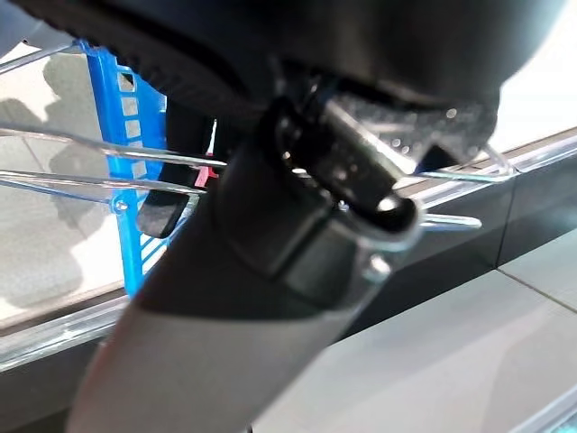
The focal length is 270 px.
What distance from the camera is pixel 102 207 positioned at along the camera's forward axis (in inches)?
19.98

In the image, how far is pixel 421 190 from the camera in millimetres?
600

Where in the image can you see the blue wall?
[126, 116]
